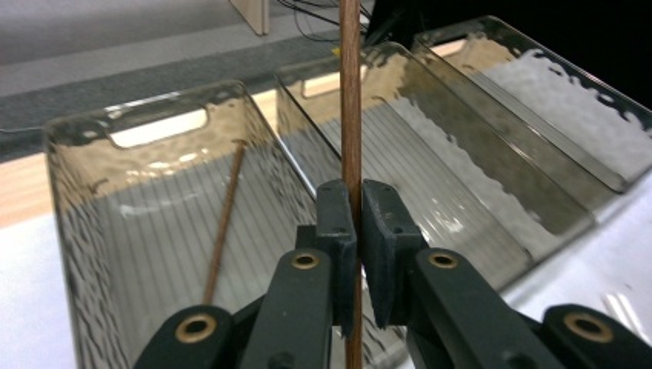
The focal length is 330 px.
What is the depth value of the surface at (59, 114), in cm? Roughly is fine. 123 cm
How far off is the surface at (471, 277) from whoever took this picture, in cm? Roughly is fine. 6 cm
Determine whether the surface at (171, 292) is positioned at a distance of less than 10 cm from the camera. no
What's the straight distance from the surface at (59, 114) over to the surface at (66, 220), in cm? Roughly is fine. 134 cm
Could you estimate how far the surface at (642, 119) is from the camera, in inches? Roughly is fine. 14 in
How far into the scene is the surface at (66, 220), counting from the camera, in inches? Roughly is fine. 8 in
